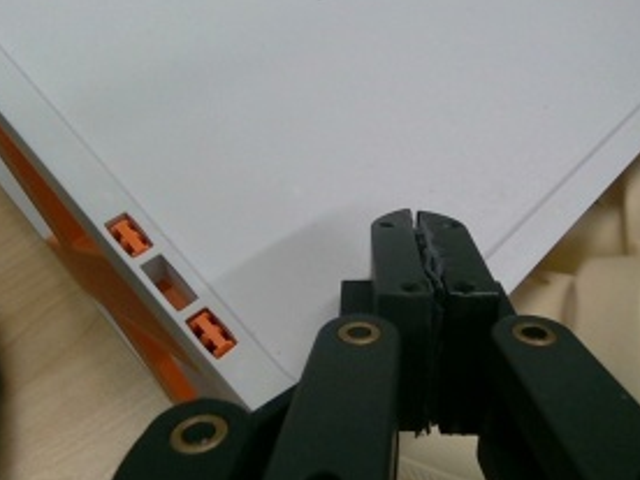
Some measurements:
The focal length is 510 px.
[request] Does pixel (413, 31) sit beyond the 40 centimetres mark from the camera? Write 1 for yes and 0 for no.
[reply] 0
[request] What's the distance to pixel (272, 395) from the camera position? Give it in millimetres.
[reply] Its depth is about 80 millimetres.
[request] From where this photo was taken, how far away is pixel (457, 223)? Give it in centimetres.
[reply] Roughly 9.6 centimetres from the viewpoint.
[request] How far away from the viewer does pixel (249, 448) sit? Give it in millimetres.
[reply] The camera is 59 millimetres from pixel (249, 448).
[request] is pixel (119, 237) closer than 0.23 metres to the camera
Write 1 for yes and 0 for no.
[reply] 1
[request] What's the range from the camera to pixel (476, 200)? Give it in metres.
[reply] Its depth is about 0.111 metres.
